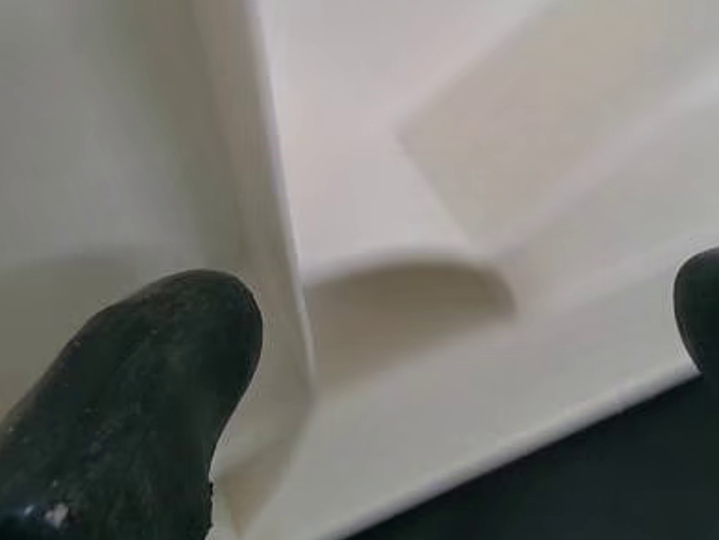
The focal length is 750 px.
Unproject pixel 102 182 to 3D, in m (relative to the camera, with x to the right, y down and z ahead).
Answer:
(-0.036, -0.012, 0.105)

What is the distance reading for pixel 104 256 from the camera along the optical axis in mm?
111

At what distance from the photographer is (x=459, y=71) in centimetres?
12.6

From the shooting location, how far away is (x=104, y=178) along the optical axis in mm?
105

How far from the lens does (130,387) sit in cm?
7.0

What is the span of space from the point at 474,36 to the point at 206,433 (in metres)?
0.080

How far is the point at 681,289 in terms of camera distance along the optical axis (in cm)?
9.9

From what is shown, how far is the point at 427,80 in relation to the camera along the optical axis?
12.4cm

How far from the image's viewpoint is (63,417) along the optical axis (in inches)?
2.56

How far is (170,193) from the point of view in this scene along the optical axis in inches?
3.89

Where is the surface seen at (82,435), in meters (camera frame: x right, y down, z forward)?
(-0.023, 0.013, 0.064)

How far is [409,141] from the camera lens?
126 millimetres

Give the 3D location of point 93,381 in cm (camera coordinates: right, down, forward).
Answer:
(-2.3, 1.0, 6.9)
